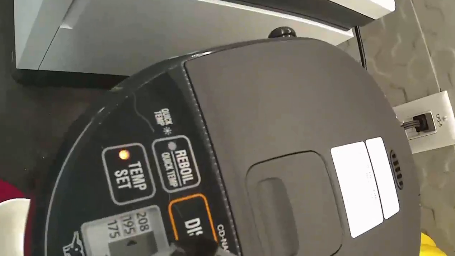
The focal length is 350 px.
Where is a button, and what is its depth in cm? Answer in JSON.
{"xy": [190, 226], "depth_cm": 14.3}
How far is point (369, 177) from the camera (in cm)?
21.3
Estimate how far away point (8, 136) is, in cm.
41.2
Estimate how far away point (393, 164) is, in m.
0.24
